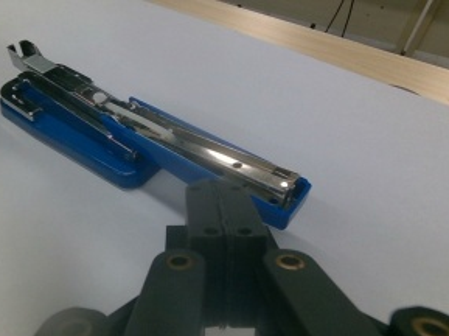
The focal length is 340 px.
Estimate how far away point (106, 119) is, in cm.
18.6
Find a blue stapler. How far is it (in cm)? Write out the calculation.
Pixel: (121, 137)
Edges: (125, 187), (162, 111)
Size in pixels = √((162 − 125)² + (187 − 111)²) = 85 px
Actual size ≈ 4.7 cm
Distance = focal length × actual size / size in pixels = 340 × 4.7 / 85 = 18.8 cm
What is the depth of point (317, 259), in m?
0.163
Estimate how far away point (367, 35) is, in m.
1.220
